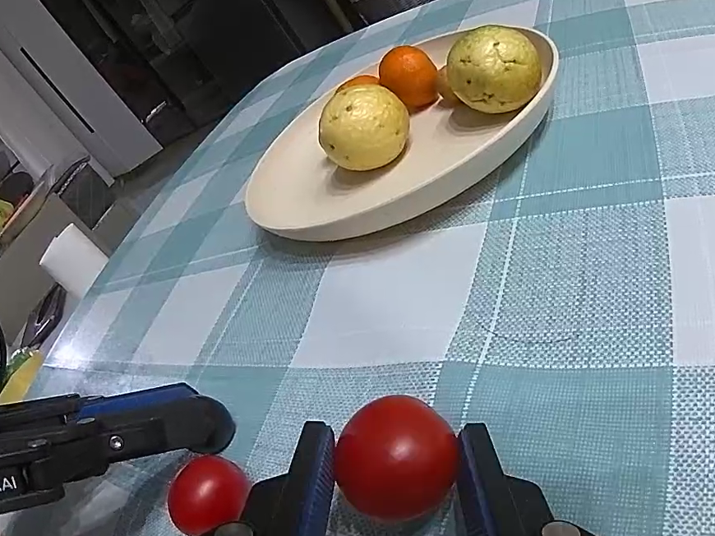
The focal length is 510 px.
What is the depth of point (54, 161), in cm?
322.1
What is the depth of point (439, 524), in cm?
15.6
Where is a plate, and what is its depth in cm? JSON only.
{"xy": [298, 196], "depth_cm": 33.6}
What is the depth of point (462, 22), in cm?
46.6
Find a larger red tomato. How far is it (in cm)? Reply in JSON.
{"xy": [394, 456], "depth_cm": 11.9}
